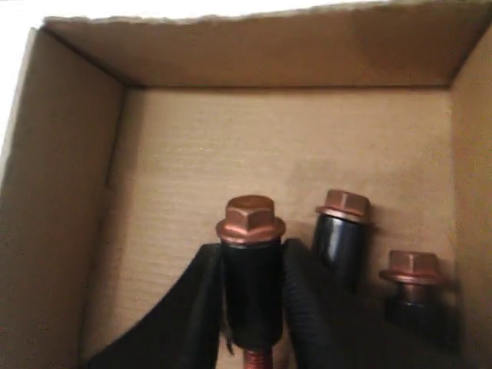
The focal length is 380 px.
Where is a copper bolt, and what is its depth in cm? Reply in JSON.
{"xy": [350, 207], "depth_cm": 13.0}
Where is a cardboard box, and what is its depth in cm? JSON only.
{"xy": [149, 121], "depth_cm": 17.1}
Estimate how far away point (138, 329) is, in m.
0.08
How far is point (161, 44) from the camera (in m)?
0.14
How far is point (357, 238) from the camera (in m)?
0.13
